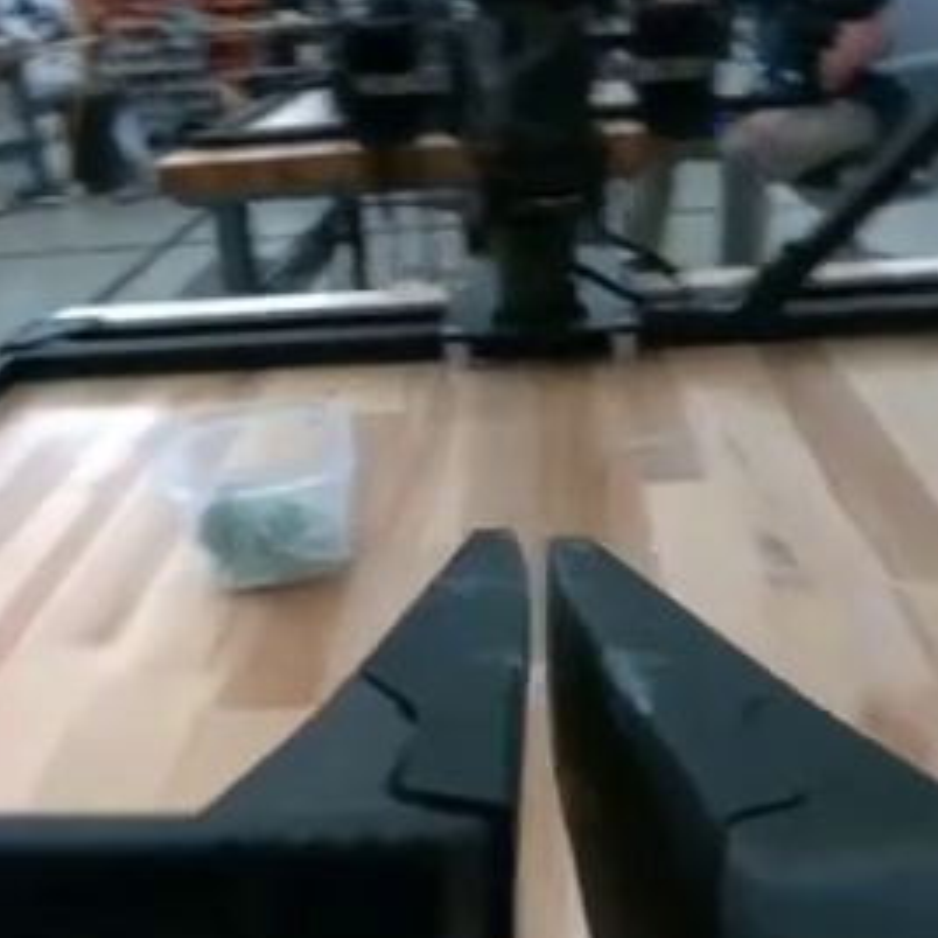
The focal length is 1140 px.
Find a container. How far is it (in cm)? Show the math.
Pixel: (281, 481)
Edges: (169, 497), (351, 497)
Span in pixels = 351 - 169 = 182 px
Physical span ≈ 7.8 cm
Distance from the camera = focal length × physical span / span in pixels = 1140 × 7.8 / 182 = 48.9 cm
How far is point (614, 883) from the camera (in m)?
0.08
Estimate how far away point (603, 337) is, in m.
0.74
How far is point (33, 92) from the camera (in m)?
4.81
